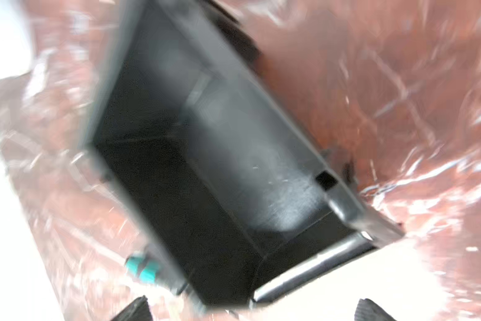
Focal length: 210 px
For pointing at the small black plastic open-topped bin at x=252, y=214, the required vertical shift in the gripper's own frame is down.
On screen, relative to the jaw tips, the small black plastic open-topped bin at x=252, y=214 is higher.
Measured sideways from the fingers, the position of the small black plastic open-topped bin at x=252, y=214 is 3 mm to the right.
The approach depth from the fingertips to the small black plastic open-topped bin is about 100 mm.
